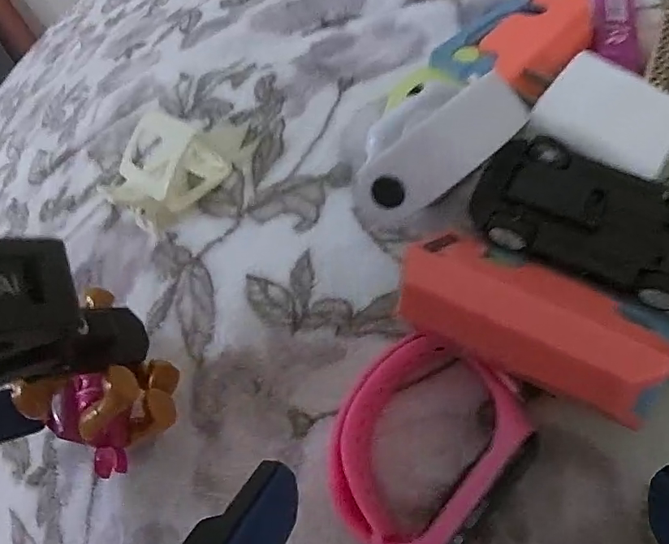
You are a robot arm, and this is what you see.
Tell me which of the spot at pixel [347, 354] and the spot at pixel [487, 101] is more distant from the lens.
The more distant is the spot at pixel [347, 354].

Camera-wise, the spot at pixel [507, 4] or the spot at pixel [590, 308], which is closer?
Going with the spot at pixel [590, 308].

Camera distance of the spot at pixel [512, 304]?
Approximately 0.107 m.

Judge whether the spot at pixel [173, 427] lies more than 0.4 m away from the camera. (yes/no)
no

From the camera, how far is the spot at pixel [562, 140]?
Roughly 0.135 m.

